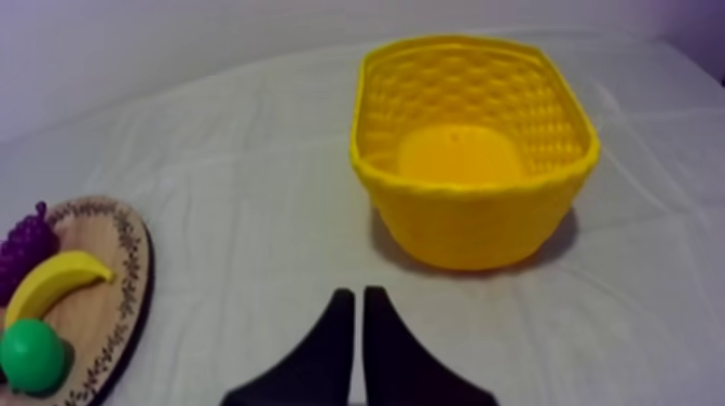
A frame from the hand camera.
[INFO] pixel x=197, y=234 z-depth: 0.370 m
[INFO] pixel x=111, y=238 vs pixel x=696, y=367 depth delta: 0.135 m
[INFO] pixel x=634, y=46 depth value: 0.569 m
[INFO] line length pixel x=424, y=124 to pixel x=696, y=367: 0.352 m
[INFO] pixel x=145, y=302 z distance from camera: 0.319 m
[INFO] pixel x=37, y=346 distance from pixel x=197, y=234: 0.186 m
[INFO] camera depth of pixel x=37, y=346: 0.240 m
